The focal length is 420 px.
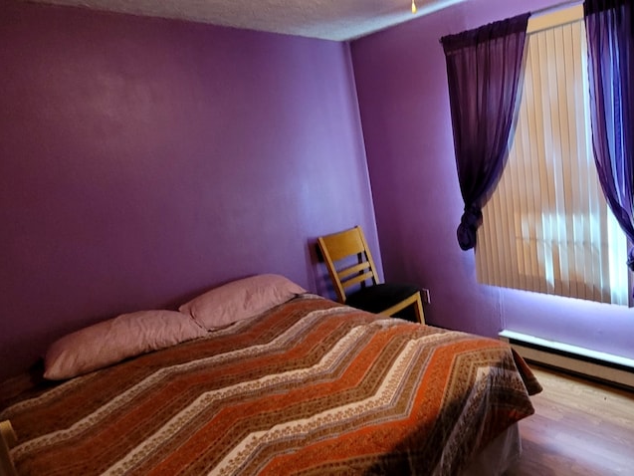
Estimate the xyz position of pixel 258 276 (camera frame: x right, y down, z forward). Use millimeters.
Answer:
(-366, 238, 2644)

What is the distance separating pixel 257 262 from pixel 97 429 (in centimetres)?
143

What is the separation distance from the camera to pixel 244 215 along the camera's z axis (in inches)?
106

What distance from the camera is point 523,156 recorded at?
245 cm

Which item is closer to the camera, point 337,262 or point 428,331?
point 428,331

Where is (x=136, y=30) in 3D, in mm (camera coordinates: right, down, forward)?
(-950, -1094, 2239)

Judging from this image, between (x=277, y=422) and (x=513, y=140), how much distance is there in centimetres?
204

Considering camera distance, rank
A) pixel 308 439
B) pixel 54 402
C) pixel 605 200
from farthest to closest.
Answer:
pixel 605 200 > pixel 54 402 > pixel 308 439

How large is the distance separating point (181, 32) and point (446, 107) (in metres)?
1.69

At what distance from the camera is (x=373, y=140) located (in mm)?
3317

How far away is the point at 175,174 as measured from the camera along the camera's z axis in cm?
242

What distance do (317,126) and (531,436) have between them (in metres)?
2.28

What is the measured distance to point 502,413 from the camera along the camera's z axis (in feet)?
5.41

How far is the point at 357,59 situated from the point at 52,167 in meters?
2.24

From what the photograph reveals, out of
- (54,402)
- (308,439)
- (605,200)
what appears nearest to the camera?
(308,439)

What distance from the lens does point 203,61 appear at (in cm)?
249

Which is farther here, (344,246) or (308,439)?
(344,246)

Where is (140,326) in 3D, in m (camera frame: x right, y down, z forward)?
(-0.86, 0.43, 2.08)

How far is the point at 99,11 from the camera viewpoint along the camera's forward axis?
2.11 m

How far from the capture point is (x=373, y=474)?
1195 mm

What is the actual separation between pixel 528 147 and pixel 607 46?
597 millimetres

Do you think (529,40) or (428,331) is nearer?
(428,331)

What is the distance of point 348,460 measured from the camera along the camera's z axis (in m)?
1.20
